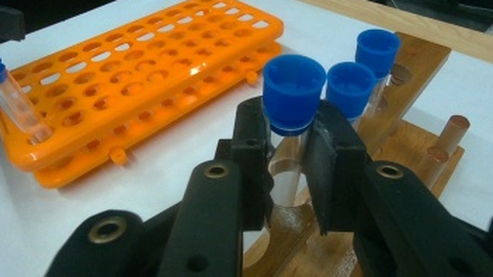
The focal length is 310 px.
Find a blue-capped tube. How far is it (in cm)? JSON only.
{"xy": [294, 72], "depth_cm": 7.5}
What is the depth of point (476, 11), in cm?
162.5
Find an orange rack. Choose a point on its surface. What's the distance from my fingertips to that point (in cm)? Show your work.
Where the fingertips would meet: pixel (279, 125), depth ≈ 11.2 cm
Orange rack: pixel (110, 90), depth ≈ 23.5 cm
Ahead = object depth − fingertip depth = 23.5 − 11.2 = 12.3 cm
Right of the fingertips ≈ -12.1 cm
Down from the fingertips ≈ -2.0 cm
Distance = √(ahead² + right² + down²) = √(12.3² + (-12.1)² + (-2.0)²) = 17.4 cm
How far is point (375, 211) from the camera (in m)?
0.063
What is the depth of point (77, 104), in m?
0.225
